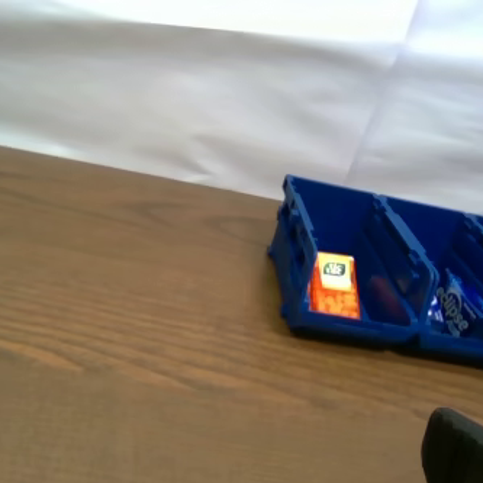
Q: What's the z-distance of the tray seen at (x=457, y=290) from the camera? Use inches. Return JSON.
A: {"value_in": 16.6}
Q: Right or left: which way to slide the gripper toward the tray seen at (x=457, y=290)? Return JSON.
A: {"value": "right"}
